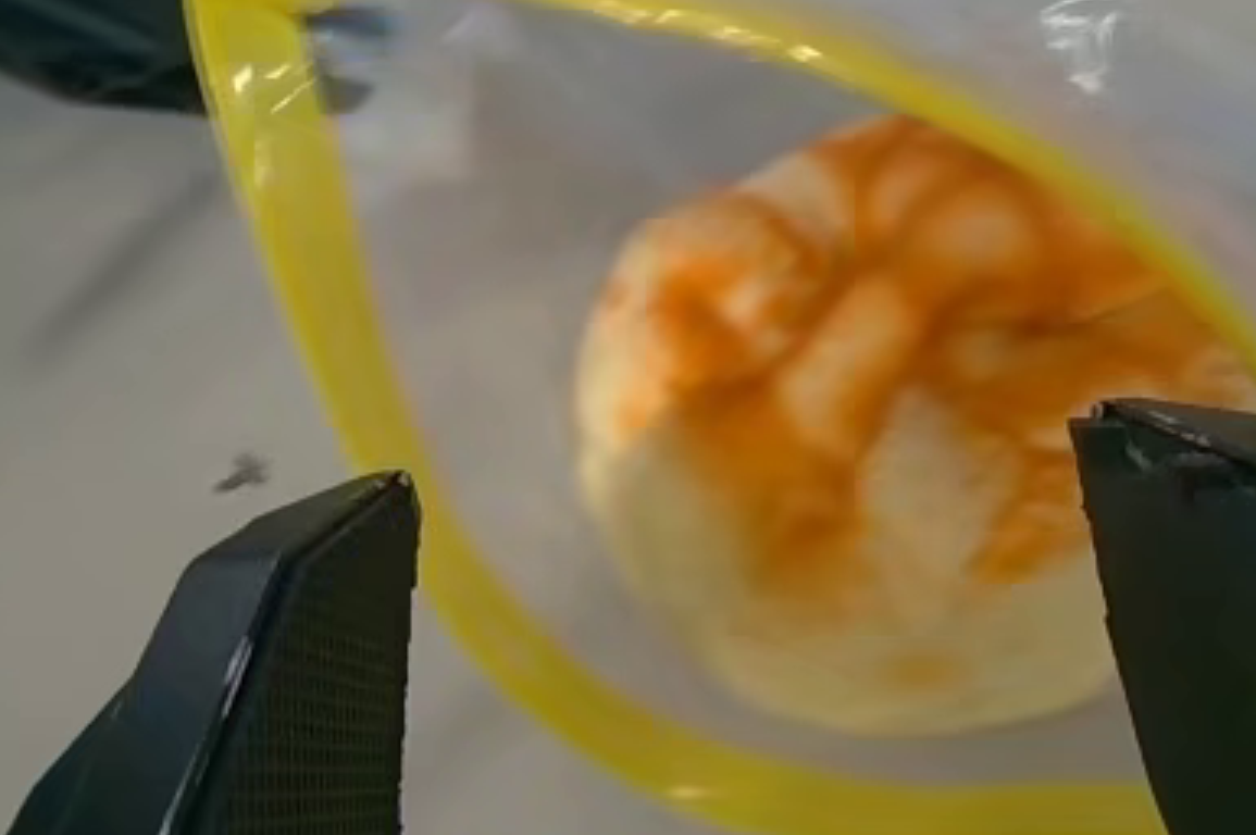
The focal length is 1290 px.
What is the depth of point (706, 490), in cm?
15.7
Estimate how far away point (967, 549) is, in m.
0.14
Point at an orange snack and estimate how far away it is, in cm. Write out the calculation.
Pixel: (846, 357)
Endpoints: (738, 691), (1023, 178)
Apparent size = sqrt((1023 - 738)^2 + (691 - 178)^2) = 587 px
Physical size: about 6.8 cm
Depth = focal length * physical size / apparent size = 1290 * 6.8 / 587 = 14.9 cm
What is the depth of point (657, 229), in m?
0.16
